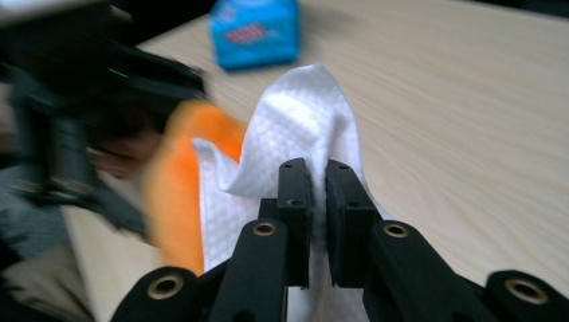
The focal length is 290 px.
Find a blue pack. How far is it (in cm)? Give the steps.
Location: (254, 24)
Edges: (211, 34), (298, 34)
Size in pixels = 298 - 211 = 87 px
Actual size ≈ 11.1 cm
Distance = focal length * actual size / size in pixels = 290 * 11.1 / 87 = 37.0 cm
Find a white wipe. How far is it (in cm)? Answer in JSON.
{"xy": [302, 126], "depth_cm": 12.3}
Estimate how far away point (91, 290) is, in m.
0.22
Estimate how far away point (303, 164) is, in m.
0.10
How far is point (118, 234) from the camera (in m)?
0.25
